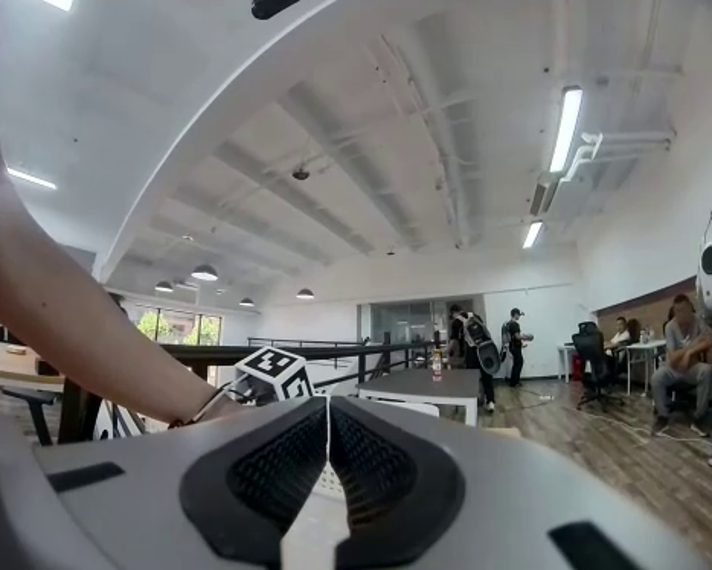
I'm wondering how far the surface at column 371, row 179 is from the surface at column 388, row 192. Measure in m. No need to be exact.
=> approx. 0.5m
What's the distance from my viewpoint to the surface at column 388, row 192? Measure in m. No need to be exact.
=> approx. 4.1m
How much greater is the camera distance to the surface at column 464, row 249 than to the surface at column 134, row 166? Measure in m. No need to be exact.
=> approx. 3.3m
